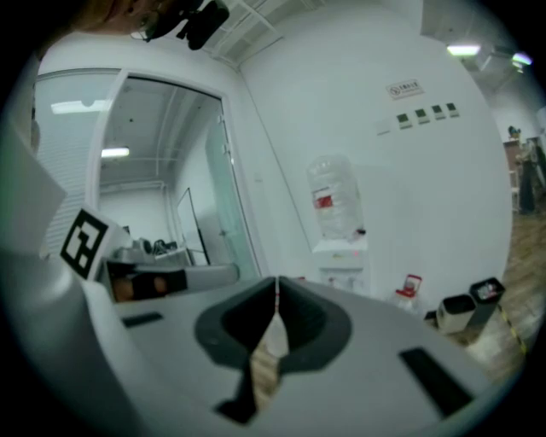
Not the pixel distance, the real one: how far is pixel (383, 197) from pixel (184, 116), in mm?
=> They're about 3198mm apart.
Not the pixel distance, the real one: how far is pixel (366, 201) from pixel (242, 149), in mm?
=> They're about 1015mm apart.
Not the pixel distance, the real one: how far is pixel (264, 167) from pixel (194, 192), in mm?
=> They're about 1855mm apart.
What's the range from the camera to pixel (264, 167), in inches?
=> About 43.1in from the camera.
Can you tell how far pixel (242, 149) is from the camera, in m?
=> I'd say 1.012m.
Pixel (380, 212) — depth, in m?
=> That's 0.638m.
